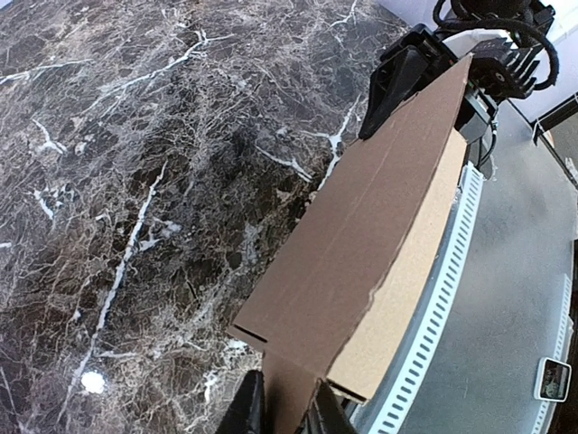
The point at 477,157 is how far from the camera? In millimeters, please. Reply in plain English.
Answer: From the viewpoint of this photo, the point at 477,157 is 450 mm away.
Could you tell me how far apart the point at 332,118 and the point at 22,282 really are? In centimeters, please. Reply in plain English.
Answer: The actual distance between the point at 332,118 and the point at 22,282 is close to 39.4 cm.
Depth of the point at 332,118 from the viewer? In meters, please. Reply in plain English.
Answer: Looking through the camera, the point at 332,118 is about 0.375 m away.
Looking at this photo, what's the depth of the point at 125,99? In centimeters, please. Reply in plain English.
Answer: The point at 125,99 sits 30.2 cm from the camera.
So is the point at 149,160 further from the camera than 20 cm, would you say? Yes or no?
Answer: Yes
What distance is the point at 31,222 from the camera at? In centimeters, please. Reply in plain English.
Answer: The point at 31,222 sits 23.5 cm from the camera.
